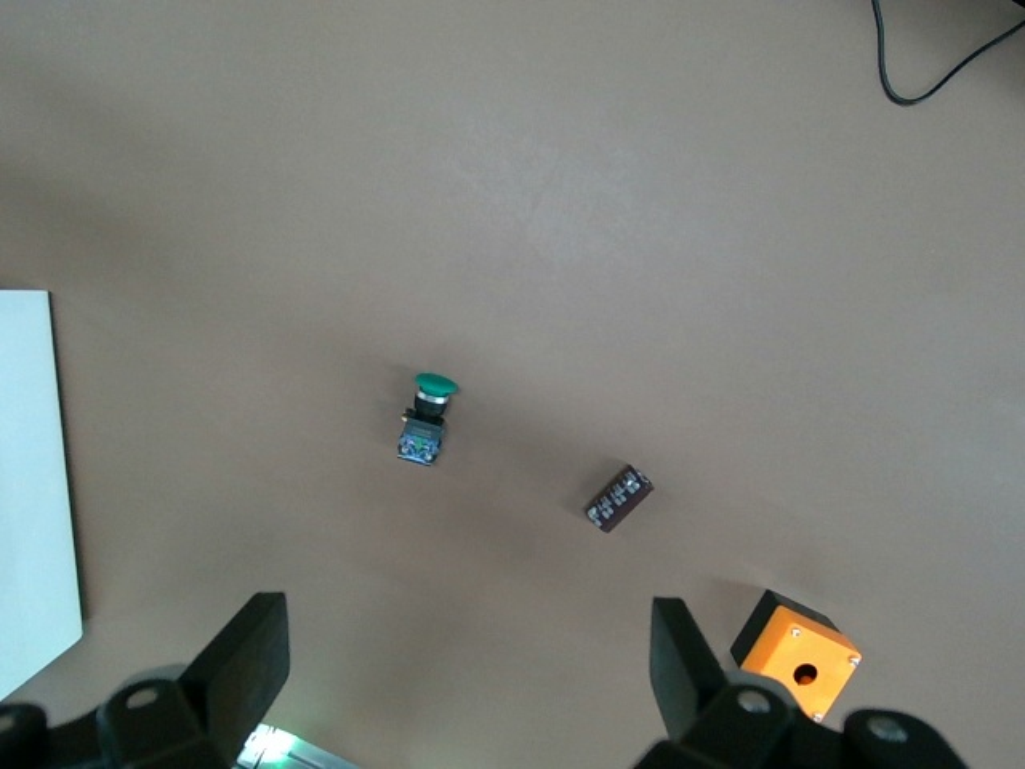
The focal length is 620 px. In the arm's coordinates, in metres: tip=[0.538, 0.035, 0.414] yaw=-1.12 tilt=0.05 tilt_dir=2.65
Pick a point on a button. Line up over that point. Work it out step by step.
Button: pixel (426, 420)
Going straight down, the gripper lands at: (518, 386)
Gap right in the image ≈ -0.082 m
Gap up in the image ≈ -0.026 m
Image right, in the arm's axes = (cos(yaw), sin(yaw)) = (cos(-1.12), sin(-1.12)) = (0.436, -0.900)
Image up, in the arm's axes = (-sin(yaw), cos(yaw)) = (0.900, 0.436)
Move = gap right × image right + gap up × image up = -0.082 × (0.436, -0.900) + (-0.026) × (0.900, 0.436) = (-0.059, 0.062) m
Goal = tip + move = (0.538, 0.035) + (-0.059, 0.062) = (0.479, 0.097) m
Distance to move = √((-0.059)² + 0.062²) = 0.086 m
Lined up before moving (within 0.02 m)? 0.086 ≥ 0.02, so no
